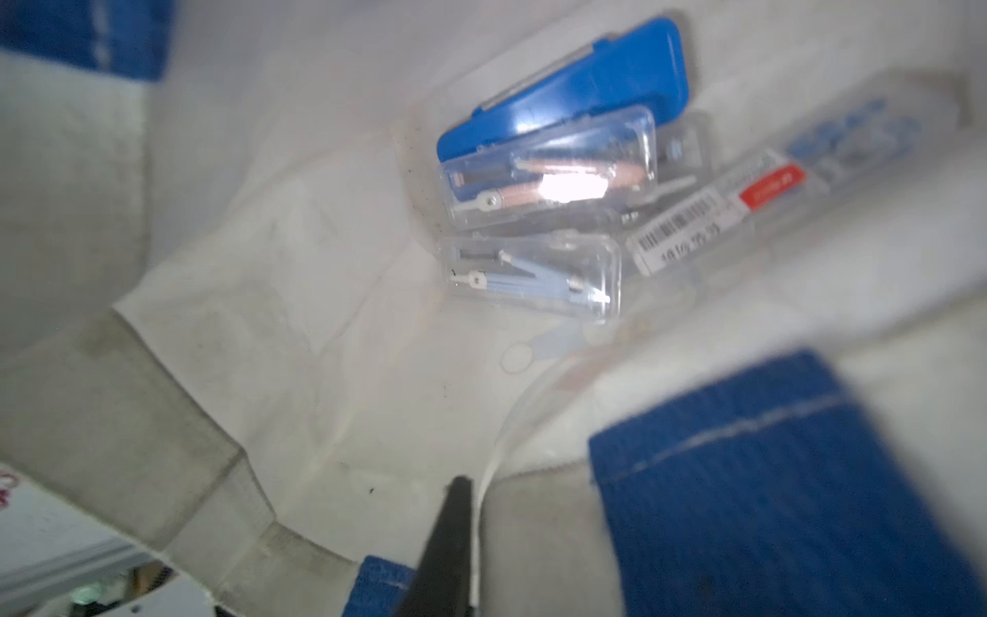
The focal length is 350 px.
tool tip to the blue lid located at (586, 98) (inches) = 7
